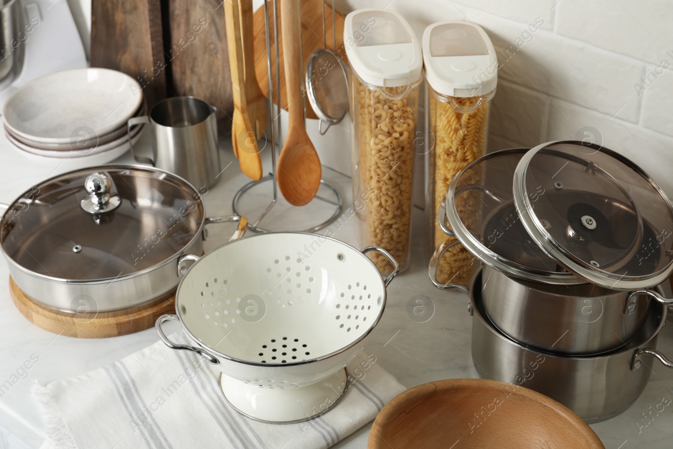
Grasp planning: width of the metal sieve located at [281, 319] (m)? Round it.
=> Around 0.22 meters
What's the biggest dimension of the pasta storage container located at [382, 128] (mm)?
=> Around 310 millimeters
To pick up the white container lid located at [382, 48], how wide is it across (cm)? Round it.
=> Around 8 centimeters
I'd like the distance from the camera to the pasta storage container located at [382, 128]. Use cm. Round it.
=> Around 115 centimeters
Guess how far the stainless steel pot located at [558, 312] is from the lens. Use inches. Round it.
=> Around 38 inches
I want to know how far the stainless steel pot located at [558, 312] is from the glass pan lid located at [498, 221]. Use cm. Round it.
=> Around 12 centimeters
